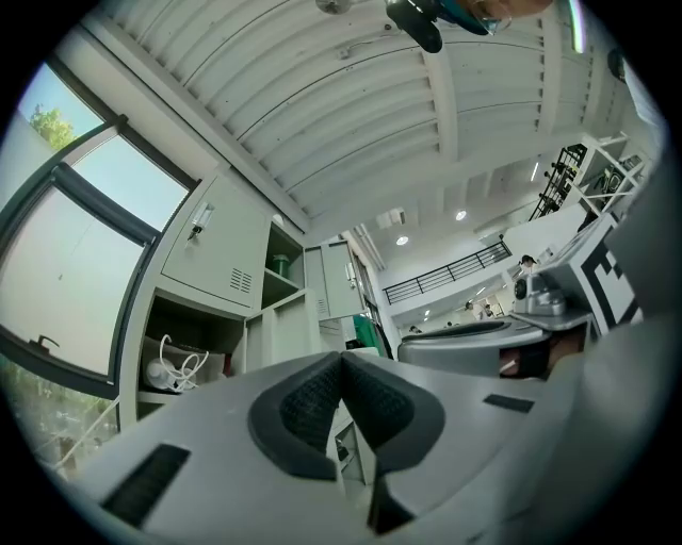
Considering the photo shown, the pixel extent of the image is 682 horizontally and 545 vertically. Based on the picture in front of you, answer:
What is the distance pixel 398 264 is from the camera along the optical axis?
7073 millimetres

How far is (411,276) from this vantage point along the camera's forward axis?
21.686 ft

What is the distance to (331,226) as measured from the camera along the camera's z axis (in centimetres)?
184.2

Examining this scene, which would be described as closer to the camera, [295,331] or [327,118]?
[295,331]

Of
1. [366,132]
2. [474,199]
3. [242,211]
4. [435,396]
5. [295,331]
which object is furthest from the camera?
[474,199]

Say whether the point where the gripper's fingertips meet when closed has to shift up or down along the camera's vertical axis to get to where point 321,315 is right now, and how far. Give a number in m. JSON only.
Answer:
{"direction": "down", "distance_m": 0.148}

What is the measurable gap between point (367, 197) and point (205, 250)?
167.8 cm

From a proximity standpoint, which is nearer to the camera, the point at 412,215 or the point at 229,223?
the point at 229,223

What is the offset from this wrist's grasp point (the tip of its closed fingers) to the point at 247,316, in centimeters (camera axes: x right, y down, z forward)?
(-25.8, 8.0, 28.7)

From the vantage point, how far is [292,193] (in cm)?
164.2

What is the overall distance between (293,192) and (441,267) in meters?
6.652

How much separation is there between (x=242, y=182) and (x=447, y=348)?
1631mm

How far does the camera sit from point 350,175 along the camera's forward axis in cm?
156.6

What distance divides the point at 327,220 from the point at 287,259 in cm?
120.6

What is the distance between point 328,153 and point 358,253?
15.700 feet

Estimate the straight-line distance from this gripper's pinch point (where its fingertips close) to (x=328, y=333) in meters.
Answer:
0.688

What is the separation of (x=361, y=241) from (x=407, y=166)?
413.0cm

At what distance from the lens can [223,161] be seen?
0.980 metres

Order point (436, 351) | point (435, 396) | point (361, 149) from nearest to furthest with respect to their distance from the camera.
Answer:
point (435, 396)
point (436, 351)
point (361, 149)

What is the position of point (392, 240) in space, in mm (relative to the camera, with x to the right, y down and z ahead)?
(2237, -1180, 6468)

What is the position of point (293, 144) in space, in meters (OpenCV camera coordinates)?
(-0.409, -1.120, 1.210)

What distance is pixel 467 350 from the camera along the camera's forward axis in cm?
7.3

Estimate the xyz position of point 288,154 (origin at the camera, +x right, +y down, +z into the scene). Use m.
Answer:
(-0.473, -1.060, 1.283)

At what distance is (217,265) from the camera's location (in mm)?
365

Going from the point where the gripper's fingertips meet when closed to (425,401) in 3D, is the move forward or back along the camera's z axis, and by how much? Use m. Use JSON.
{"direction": "back", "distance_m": 0.069}

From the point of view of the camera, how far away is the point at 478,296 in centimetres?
562.5

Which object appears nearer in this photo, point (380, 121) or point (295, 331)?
point (295, 331)
